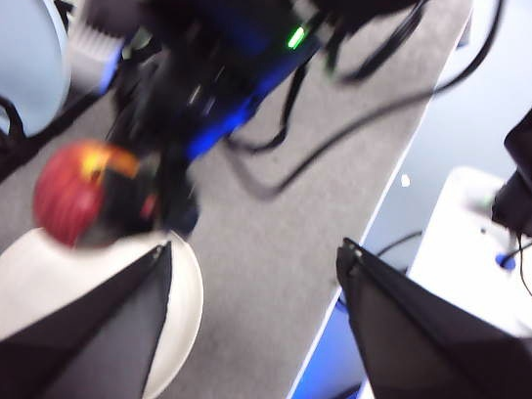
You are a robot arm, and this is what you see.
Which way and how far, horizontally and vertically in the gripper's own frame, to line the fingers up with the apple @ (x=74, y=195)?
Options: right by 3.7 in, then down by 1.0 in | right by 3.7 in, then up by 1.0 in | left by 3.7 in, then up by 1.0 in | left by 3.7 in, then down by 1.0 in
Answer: left by 3.7 in, then down by 1.0 in
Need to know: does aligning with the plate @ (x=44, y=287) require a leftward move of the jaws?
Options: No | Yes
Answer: Yes
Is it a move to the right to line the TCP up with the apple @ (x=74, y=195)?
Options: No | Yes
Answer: No
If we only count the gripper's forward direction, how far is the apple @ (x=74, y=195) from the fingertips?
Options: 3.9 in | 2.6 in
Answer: 3.9 in
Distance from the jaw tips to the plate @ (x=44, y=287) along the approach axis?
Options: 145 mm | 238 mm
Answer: 238 mm
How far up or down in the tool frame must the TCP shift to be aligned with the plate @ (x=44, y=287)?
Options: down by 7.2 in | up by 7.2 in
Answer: down by 7.2 in
